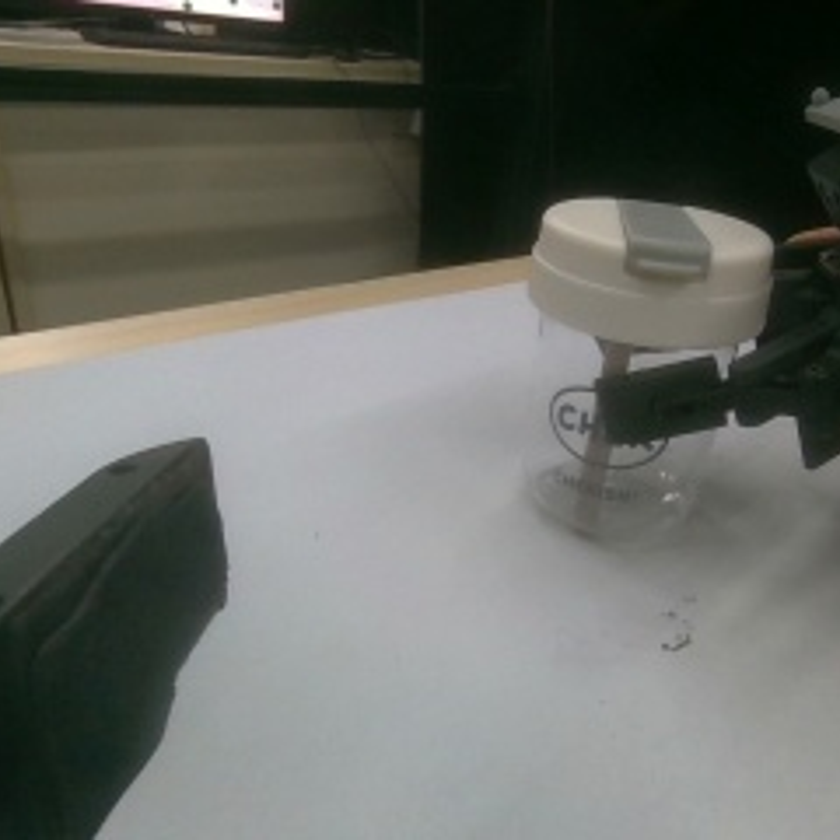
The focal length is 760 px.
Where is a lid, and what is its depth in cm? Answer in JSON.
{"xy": [652, 278], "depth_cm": 23.1}
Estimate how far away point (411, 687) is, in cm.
21.7
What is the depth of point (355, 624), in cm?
23.8
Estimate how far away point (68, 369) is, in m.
0.373
